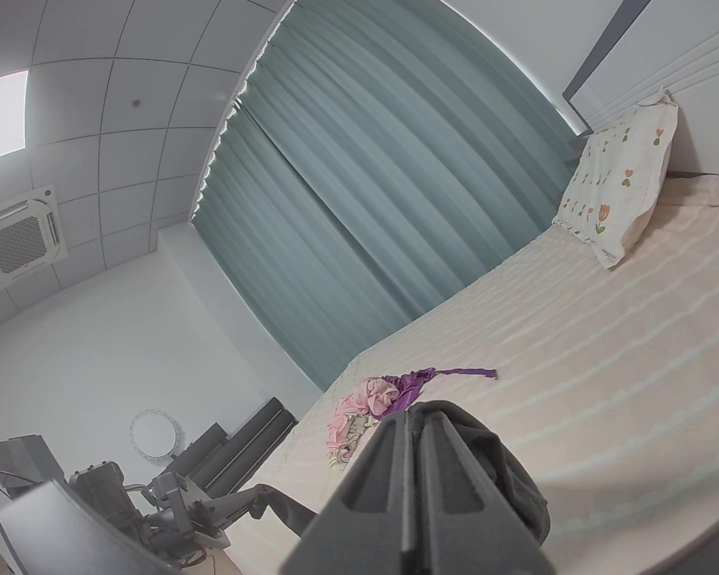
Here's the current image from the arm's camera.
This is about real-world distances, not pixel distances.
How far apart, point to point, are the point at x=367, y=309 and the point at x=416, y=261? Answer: 0.62 m
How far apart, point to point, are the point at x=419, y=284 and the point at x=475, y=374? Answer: 1.29 m
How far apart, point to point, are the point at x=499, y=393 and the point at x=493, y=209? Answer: 1.27 m
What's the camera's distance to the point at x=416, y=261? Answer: 1.78 m
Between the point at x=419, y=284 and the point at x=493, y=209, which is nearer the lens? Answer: The point at x=493, y=209
